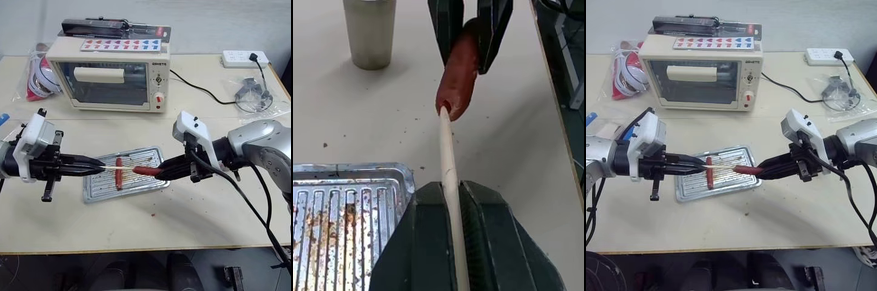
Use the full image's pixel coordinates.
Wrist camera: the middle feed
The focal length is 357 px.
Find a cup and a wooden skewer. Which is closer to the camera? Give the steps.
Cup: pixel (369, 20), depth ≈ 37.5 cm
Wooden skewer: pixel (448, 160), depth ≈ 10.9 cm
Comparison: 10.9 < 37.5
Answer: wooden skewer
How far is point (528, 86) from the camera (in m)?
0.410
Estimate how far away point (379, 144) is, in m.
0.332
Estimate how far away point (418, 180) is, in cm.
30.6
